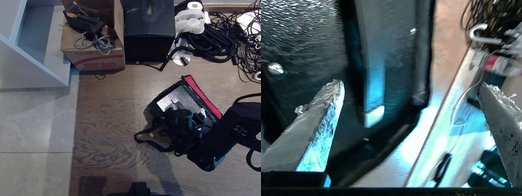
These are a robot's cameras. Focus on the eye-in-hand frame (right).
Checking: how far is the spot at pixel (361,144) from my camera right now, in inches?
approx. 16.2 in
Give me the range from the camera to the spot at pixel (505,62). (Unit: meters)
approx. 0.647 m
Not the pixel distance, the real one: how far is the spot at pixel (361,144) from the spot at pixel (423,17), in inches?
approx. 12.7 in
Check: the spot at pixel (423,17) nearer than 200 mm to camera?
no
